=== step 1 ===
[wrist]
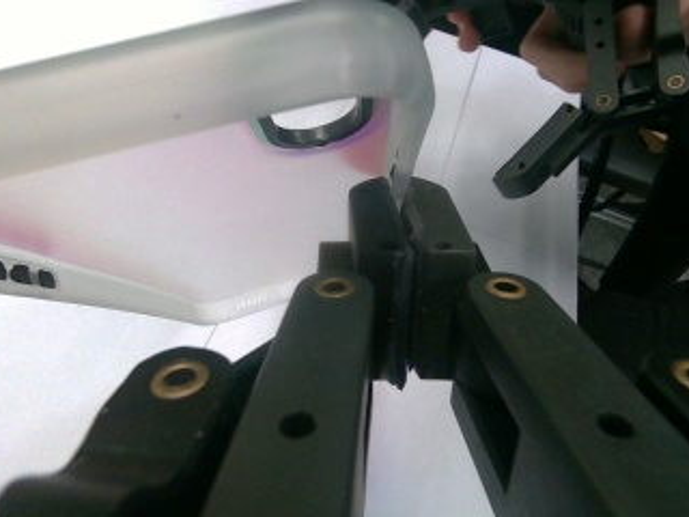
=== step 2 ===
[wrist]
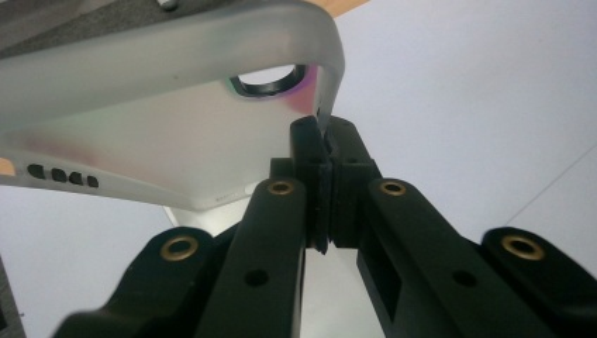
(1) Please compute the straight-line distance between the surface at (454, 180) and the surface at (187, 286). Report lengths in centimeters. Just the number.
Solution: 29.7
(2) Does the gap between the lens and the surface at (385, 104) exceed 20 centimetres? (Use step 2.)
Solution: yep
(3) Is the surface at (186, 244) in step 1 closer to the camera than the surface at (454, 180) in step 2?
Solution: yep
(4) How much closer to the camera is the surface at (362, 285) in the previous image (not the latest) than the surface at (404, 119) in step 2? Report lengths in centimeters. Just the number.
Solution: 24.4
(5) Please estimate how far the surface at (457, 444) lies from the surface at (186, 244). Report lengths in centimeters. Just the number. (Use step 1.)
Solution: 16.7
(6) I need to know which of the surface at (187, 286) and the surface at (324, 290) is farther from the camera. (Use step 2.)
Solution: surface at (324, 290)
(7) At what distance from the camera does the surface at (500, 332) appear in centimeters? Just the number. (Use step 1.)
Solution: 6.8
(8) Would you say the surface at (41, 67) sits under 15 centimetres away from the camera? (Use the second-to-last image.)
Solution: yep
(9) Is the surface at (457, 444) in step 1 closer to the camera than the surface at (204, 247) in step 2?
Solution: nope
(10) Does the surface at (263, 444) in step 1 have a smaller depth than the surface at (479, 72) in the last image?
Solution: yep
